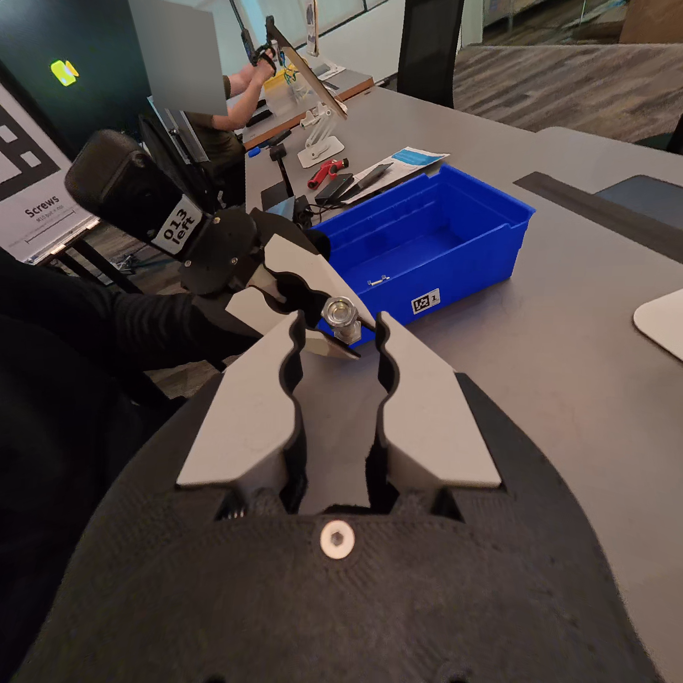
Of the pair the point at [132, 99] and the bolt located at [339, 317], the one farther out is the point at [132, 99].
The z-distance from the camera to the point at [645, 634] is 0.191 m.
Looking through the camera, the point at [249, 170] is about 1.300 m away.
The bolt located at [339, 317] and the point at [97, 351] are 0.373 m apart.
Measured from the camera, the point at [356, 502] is 0.300 m away.
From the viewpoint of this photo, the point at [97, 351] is 0.361 m away.
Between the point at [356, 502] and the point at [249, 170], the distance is 1.441 m.
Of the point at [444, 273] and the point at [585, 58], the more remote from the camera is the point at [585, 58].
